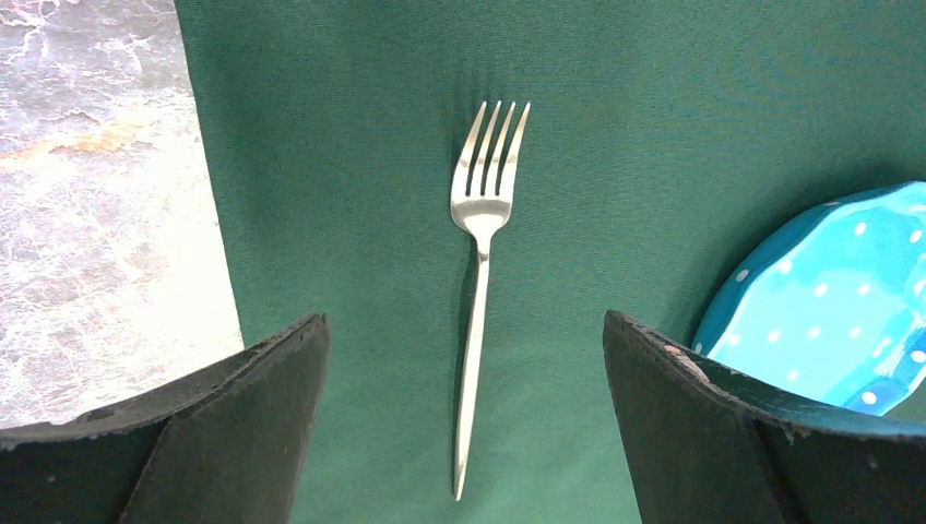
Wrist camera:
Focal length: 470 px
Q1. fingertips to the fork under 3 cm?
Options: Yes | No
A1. No

